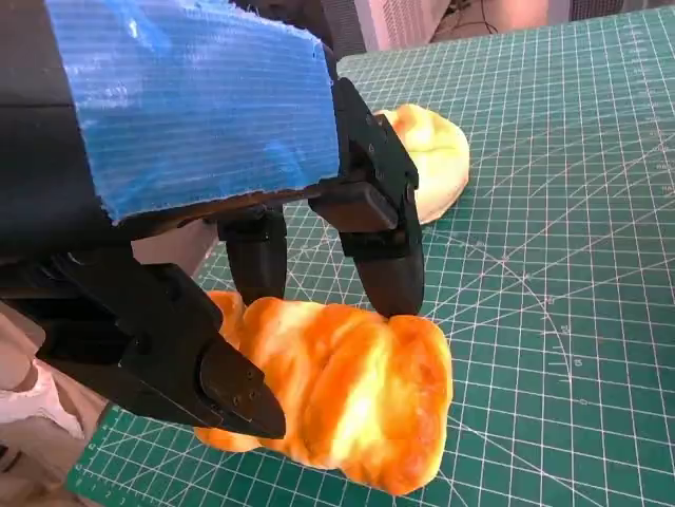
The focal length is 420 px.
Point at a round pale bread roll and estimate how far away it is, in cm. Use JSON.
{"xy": [434, 157], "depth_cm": 21.9}
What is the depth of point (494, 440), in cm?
15.3
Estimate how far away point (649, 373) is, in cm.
15.4
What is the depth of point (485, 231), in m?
0.222
